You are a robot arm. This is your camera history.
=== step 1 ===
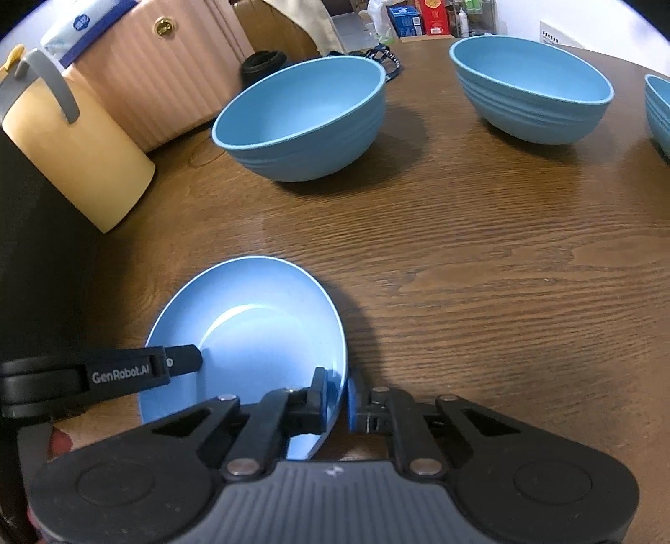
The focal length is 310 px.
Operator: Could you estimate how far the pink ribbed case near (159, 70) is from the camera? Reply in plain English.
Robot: Roughly 273 mm from the viewpoint.
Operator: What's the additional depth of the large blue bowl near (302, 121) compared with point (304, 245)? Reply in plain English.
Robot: Something like 42 mm.
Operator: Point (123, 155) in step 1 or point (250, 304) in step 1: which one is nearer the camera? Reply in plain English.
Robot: That would be point (250, 304) in step 1.
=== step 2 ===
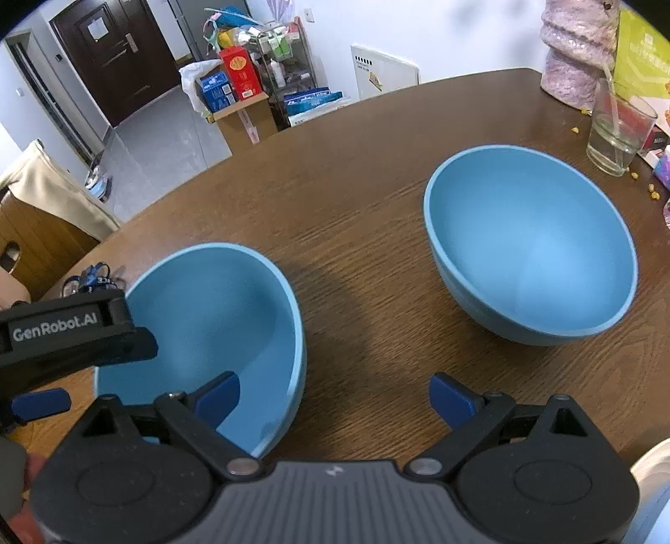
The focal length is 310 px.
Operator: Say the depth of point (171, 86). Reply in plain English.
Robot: The camera is 2941 mm from point (171, 86).
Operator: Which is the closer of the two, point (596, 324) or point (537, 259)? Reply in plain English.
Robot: Point (596, 324), I think.
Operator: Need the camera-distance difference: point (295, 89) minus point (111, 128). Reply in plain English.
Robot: Roughly -1417 mm.
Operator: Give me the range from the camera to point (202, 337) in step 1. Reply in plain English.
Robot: Around 187 mm.
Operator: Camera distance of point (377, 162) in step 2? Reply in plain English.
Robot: 298 mm.
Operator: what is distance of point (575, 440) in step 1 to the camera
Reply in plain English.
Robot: Roughly 120 mm.
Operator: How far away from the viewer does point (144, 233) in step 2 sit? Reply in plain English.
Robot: It's about 323 mm away.
